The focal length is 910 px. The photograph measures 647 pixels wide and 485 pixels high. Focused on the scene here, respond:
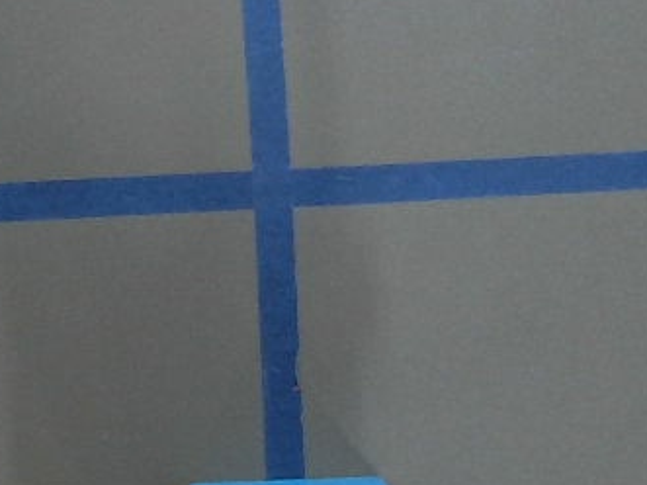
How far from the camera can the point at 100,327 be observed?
230 millimetres

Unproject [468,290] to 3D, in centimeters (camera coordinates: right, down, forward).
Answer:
(3.7, 1.2, 23.6)

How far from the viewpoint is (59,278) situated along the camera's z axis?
0.752ft

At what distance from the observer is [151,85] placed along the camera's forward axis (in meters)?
0.23

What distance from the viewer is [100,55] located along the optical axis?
0.757ft

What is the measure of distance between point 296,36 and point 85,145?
6.2cm

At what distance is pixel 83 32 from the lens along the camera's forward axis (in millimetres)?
230

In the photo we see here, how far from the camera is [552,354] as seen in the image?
0.778ft

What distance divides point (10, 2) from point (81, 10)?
0.02 meters

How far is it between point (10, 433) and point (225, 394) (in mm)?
55

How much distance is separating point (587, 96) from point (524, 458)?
9.4 centimetres

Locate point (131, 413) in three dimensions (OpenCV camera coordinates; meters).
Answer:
(-0.048, 0.043, 0.230)

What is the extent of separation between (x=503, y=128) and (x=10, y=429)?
0.483 ft

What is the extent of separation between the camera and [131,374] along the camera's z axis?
0.23m

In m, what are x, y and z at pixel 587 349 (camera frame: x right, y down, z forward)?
(0.067, 0.027, 0.238)

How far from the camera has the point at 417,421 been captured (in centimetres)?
23.5

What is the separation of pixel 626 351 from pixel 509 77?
7.7 cm

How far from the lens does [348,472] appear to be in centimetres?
23.4
